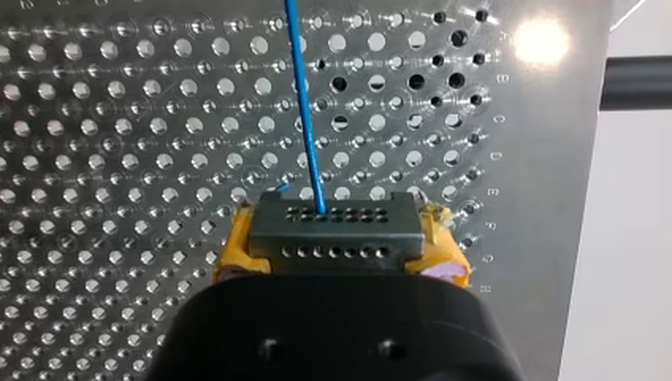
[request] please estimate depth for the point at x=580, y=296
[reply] 13.1 inches
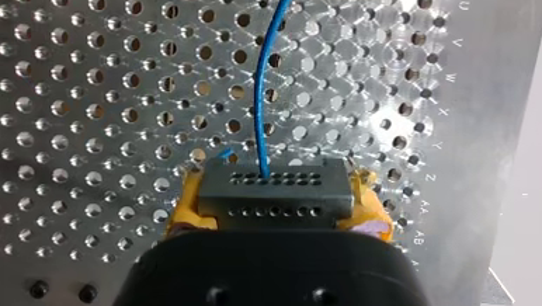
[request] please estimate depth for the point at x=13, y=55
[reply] 9.7 inches
